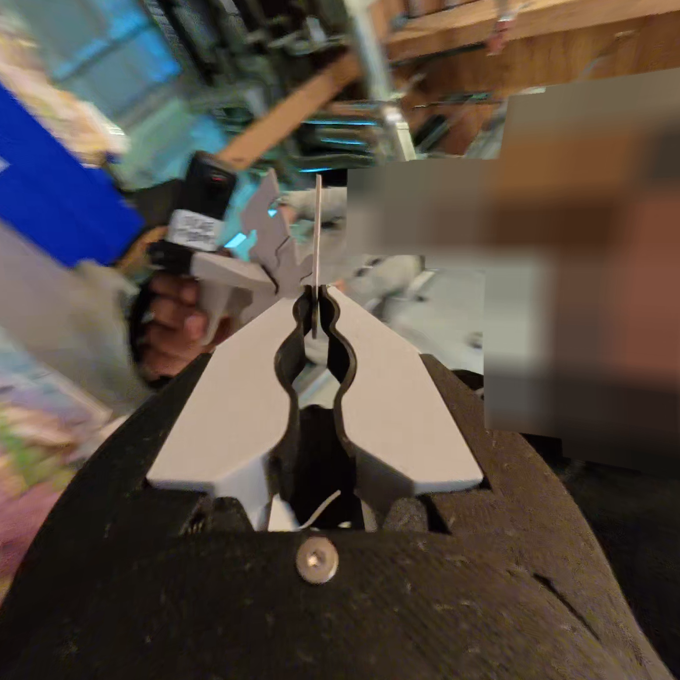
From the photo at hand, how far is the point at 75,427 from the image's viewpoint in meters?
0.20

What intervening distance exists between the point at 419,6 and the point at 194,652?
3579 mm

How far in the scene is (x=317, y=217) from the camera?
17.4 centimetres

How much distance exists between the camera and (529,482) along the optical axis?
0.07 metres

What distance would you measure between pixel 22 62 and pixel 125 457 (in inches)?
25.57

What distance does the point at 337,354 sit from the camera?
0.346 ft

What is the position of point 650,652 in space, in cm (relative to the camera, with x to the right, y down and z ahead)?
(3.9, 3.9, 5.0)

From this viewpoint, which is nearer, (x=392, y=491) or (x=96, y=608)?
(x=96, y=608)

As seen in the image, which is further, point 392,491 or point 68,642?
point 392,491

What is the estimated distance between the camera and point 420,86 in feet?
10.02

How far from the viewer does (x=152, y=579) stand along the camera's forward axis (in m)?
0.05

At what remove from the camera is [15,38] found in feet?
1.39

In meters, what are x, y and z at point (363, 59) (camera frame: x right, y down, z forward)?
(0.161, -1.970, 2.350)

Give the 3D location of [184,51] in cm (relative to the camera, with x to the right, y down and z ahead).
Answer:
(-214.0, -399.9, 450.7)

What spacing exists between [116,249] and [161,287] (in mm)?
217

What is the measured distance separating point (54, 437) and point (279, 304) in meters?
0.16

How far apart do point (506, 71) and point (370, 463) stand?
3265 millimetres

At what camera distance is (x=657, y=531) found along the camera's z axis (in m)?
0.28

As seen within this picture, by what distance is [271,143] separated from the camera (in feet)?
9.00
